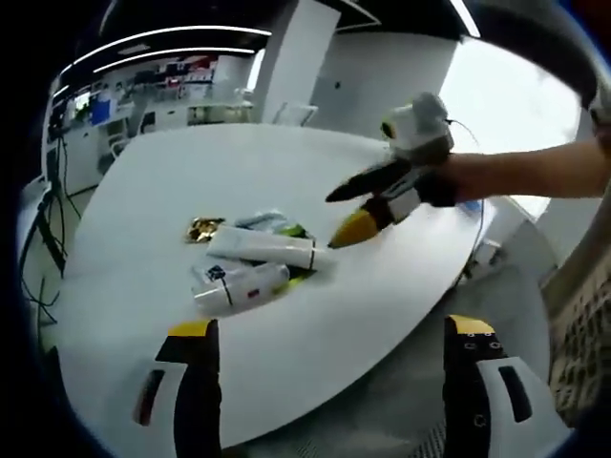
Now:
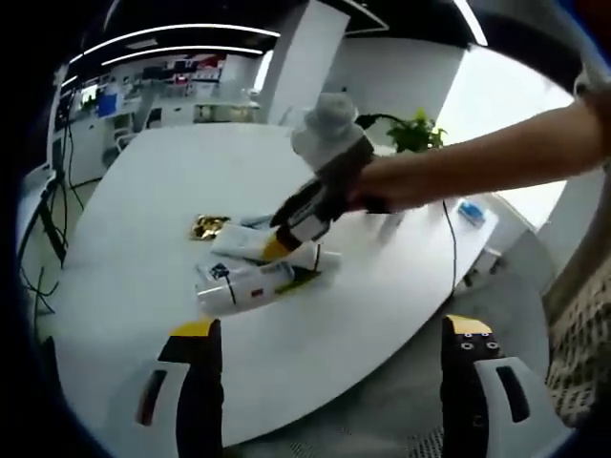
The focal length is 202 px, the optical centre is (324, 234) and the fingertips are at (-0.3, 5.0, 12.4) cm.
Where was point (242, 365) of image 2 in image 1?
[241, 366]
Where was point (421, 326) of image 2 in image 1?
[423, 318]
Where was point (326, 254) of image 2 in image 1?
[322, 252]
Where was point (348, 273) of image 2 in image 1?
[346, 271]
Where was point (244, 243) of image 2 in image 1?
[240, 244]
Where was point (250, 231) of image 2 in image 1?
[245, 232]
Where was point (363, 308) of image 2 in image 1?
[361, 305]
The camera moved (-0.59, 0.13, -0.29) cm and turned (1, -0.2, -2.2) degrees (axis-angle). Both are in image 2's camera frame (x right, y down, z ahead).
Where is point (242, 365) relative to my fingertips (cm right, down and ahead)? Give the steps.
Same point in image 1: (241, 366)
Lens distortion: too large to triangulate
Depth ≈ 16.4 cm
Right of the camera ≈ -8.5 cm
Down from the camera ≈ 13.6 cm
Offset = (right, down, depth) - fingertips = (-8.5, 13.6, 16.4) - (-0.3, 5.0, 12.4) = (-8.2, 8.6, 4.0) cm
Between the fingers? no
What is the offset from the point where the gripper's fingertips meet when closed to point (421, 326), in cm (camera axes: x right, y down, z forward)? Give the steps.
Same point in image 1: (423, 318)
Lens distortion: too large to triangulate
Depth ≈ 26.6 cm
Right of the camera ≈ 15.1 cm
Down from the camera ≈ 14.4 cm
Offset = (right, down, depth) - fingertips = (15.1, 14.4, 26.6) - (-0.3, 5.0, 12.4) = (15.4, 9.4, 14.2) cm
Between the fingers? no
